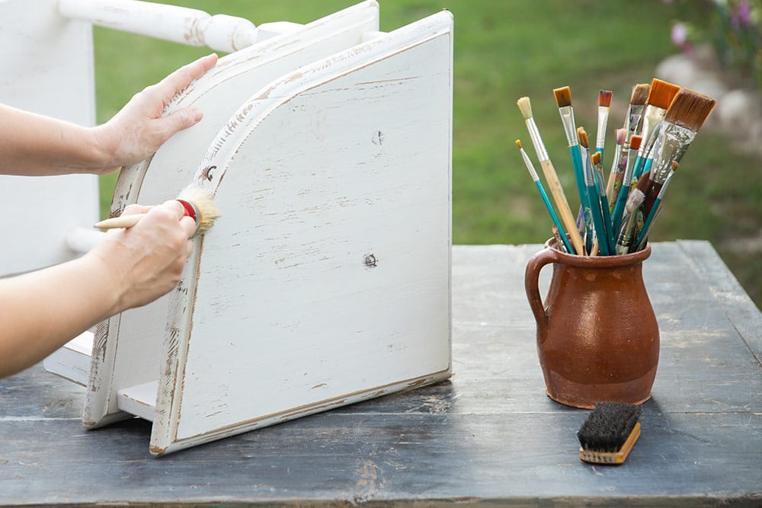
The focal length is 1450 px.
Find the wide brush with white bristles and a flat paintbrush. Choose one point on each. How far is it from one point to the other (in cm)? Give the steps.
Wide brush with white bristles: at (189, 202), depth ≈ 153.6 cm
Flat paintbrush: at (573, 148), depth ≈ 166.9 cm
Offset in the image plane ≈ 43.0 cm
Depth offset = 166.9 - 153.6 = 13.3 cm
Distance = √(offset in the image plane² + depth offset²) = √(43.0² + 13.3²) = 45.0 cm
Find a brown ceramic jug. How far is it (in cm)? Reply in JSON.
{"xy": [594, 327], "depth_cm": 165.5}
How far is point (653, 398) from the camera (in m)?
1.723
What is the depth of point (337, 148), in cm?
163.6
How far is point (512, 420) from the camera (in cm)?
167.9
